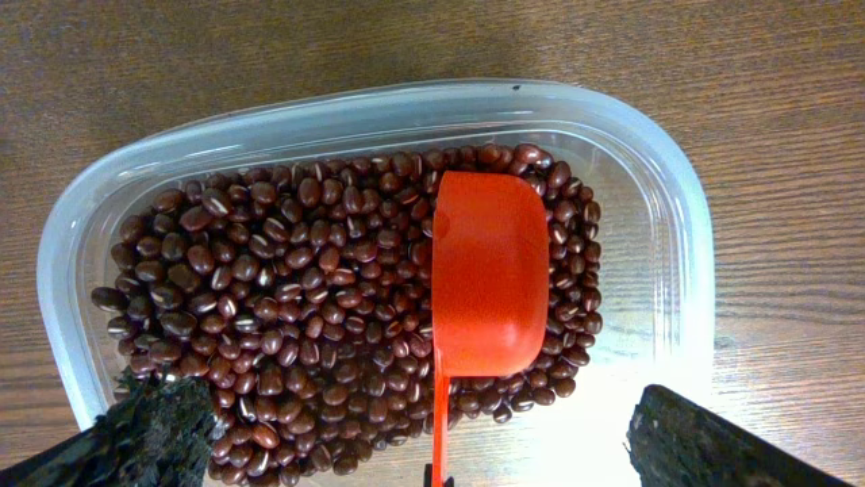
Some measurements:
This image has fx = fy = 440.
Q: Vertical offset of the bowl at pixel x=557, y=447 w.r.t. gripper axis, tool frame. [millimetres] A rough figure will do. Leave out the unit. Positive means up.
A: -94
Q: How far in the gripper's pointing direction does the orange scoop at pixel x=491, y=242 lie beyond the fingertips (millimetres)? A rough figure will do. Leave out the unit.
A: 24
Q: What's the remaining forward stroke to the bowl (millimetres)? A rough figure will do. Leave out the unit.
A: 69
Q: What left-right and up-down translation of the end effector aligns it with the orange scoop, leaving depth alone (millimetres)? A rough figure will do. Leave out the unit. Count right and up as positive.
A: (15, 27)
Q: The bowl: left or right of the hand?
A: right
